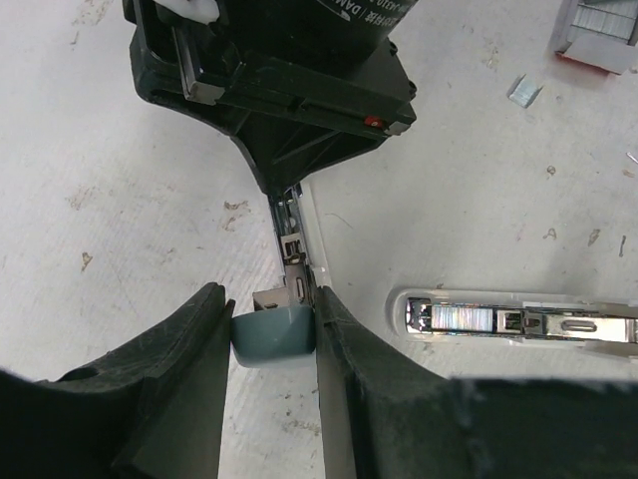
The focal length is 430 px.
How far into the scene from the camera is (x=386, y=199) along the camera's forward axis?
26.0 centimetres

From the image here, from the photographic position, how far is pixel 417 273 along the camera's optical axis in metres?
0.256

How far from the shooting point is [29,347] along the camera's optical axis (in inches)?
9.74

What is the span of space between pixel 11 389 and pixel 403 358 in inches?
2.59

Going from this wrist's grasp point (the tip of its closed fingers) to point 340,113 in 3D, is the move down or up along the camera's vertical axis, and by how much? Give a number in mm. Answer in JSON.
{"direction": "up", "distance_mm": 63}

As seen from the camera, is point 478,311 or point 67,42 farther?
point 67,42

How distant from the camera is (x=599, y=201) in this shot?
10.31 inches

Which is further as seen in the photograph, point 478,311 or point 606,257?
point 606,257

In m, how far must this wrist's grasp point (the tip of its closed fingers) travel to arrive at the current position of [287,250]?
0.080

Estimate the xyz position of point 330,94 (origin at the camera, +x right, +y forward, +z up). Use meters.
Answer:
(0.003, 0.134, 0.045)

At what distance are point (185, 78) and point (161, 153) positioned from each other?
0.163m

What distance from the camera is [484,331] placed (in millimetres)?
229

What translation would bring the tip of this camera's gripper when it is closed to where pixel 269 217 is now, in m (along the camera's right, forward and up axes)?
(-0.013, 0.109, 0.032)

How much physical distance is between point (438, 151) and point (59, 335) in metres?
0.254

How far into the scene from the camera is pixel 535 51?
0.269 meters

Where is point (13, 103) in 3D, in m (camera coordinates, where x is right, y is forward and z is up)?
(-0.196, 0.260, 0.087)

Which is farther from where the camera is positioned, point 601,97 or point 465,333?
point 601,97

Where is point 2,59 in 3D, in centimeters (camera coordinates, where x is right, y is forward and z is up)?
(-20.5, 26.3, 11.7)

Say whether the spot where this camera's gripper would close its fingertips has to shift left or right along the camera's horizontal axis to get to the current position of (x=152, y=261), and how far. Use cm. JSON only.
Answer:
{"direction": "left", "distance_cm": 8.4}

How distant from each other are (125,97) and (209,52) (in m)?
0.186

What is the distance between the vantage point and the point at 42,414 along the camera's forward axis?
0.107 feet

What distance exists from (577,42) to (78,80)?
29.7cm

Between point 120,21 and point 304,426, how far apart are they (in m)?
0.275

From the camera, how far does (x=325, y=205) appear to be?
0.259 metres

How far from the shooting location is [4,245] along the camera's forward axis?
25.3cm
